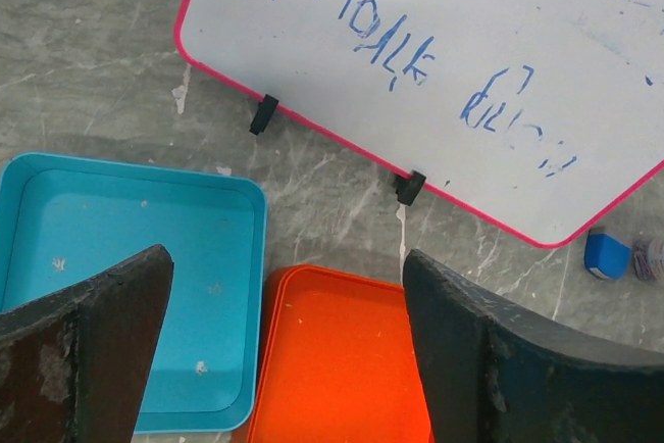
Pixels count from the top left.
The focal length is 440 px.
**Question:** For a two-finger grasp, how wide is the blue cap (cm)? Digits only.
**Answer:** 5.2

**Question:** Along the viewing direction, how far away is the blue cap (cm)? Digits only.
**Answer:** 48.7

